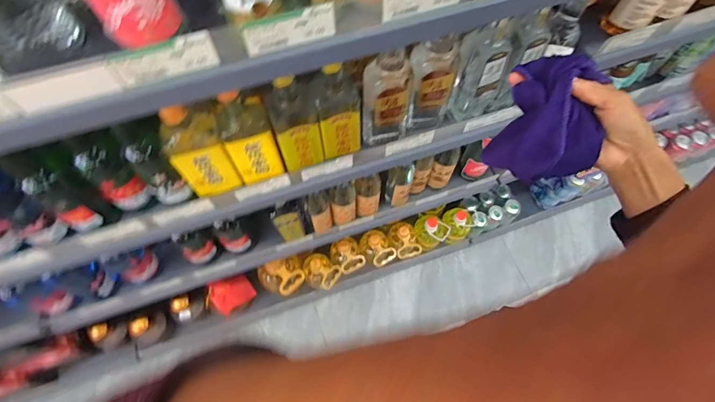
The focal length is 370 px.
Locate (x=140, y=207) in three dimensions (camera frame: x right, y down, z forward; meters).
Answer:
(-0.366, 0.011, 0.619)

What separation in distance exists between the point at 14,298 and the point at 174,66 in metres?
0.724

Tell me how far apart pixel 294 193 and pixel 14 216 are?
0.409 m

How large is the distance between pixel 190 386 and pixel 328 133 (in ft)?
1.762

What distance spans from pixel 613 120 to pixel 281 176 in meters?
0.478

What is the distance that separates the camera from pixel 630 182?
0.388 metres

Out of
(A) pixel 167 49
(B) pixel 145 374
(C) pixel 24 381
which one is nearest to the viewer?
(A) pixel 167 49

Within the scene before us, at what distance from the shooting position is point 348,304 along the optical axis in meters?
1.414

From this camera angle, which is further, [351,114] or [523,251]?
[523,251]

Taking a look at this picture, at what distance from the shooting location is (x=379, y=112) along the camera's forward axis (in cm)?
60.8

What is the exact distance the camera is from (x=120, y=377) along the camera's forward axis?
1215 millimetres

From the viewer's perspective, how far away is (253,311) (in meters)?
1.215

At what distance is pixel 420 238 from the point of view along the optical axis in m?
1.255

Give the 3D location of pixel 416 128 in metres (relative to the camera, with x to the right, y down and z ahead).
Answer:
(0.117, -0.143, 0.723)

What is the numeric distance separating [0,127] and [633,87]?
1.143 meters

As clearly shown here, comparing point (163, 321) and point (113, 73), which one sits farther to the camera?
point (163, 321)

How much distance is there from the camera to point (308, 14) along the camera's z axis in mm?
375

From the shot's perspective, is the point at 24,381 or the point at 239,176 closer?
the point at 239,176

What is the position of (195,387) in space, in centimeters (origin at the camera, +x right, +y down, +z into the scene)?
(-3.4, 3.9, 7.6)

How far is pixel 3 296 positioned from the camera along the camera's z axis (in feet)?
2.388

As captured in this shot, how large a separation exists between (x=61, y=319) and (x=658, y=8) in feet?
4.413

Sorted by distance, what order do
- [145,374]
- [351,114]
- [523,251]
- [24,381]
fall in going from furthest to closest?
[523,251] > [145,374] > [24,381] > [351,114]

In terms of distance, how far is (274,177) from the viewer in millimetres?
635
